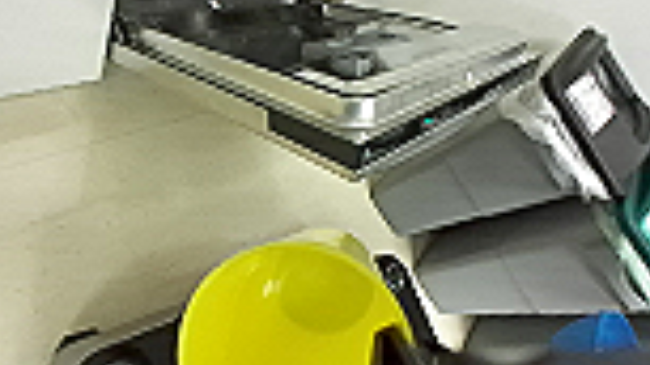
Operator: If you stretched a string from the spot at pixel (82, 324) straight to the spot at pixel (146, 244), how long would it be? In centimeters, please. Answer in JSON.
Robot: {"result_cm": 19.1}
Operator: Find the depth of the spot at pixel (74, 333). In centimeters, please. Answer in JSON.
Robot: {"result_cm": 74.9}
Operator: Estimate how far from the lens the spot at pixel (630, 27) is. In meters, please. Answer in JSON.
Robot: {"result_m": 1.024}
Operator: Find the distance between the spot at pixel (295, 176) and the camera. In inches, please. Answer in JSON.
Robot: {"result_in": 45.2}
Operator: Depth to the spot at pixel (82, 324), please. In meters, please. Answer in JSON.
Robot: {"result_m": 0.769}
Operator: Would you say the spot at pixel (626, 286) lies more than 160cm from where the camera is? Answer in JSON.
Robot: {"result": false}
